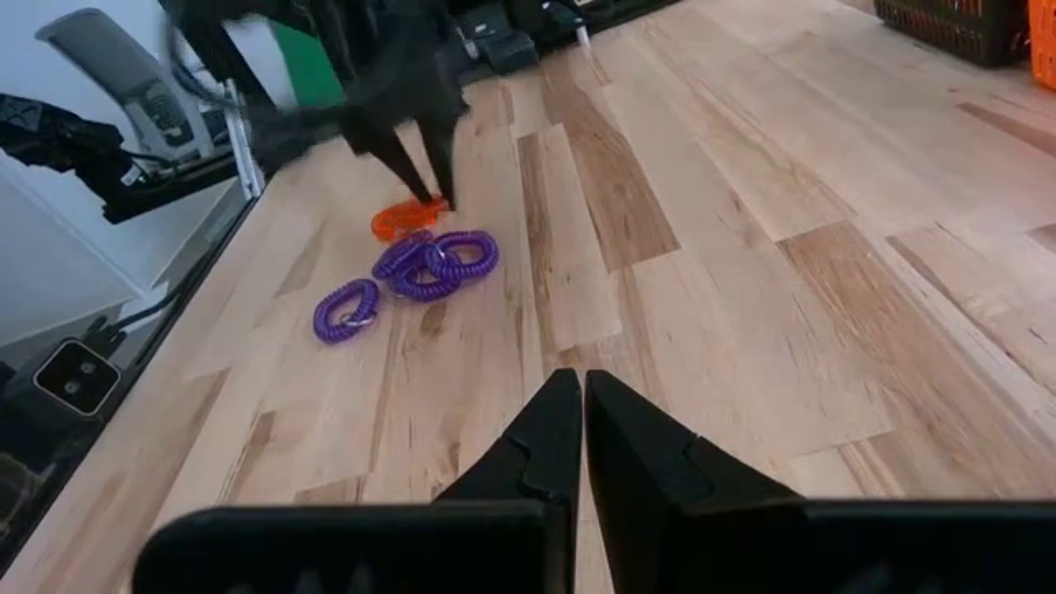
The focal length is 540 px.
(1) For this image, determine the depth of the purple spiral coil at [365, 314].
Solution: roughly 35.1 centimeters
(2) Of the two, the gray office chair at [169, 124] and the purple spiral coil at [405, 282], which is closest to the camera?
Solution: the purple spiral coil
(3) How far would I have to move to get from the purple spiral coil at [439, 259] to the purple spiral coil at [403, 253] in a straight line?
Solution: roughly 3.2 centimeters
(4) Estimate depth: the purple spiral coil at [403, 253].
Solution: roughly 36.5 centimeters
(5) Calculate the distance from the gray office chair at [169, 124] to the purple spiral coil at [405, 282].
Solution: roughly 47.8 centimeters
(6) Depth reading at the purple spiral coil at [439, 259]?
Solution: roughly 34.9 centimeters
